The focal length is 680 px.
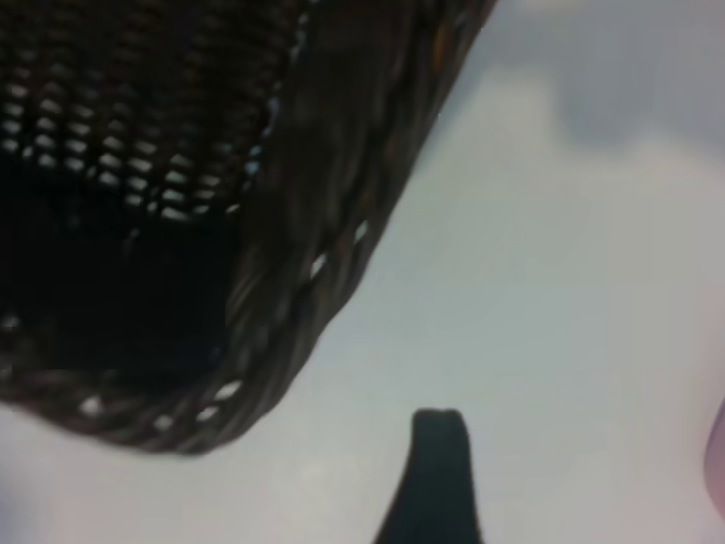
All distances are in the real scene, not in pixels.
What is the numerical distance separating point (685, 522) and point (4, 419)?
0.262 metres

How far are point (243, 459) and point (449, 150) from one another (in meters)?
0.143

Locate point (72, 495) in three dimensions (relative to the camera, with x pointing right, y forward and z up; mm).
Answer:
(-115, 277, -89)

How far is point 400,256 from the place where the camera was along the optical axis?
0.827 ft

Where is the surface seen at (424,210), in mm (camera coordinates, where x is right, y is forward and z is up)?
(23, 249, 23)

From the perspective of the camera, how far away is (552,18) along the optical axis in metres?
0.233

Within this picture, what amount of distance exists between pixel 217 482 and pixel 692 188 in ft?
0.679

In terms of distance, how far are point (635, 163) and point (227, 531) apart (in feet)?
0.680

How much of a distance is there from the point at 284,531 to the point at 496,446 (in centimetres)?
9.0

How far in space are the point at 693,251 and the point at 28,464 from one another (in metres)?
0.264

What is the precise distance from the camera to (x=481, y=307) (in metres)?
0.252

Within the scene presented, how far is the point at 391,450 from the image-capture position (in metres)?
0.265

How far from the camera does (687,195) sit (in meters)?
0.239

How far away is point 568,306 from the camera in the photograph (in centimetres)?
24.9

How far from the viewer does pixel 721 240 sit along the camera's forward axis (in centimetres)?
24.0

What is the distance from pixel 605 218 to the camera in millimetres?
243

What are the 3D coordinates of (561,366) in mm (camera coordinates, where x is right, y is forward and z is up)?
(73, 253, -34)

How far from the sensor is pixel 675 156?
238 millimetres
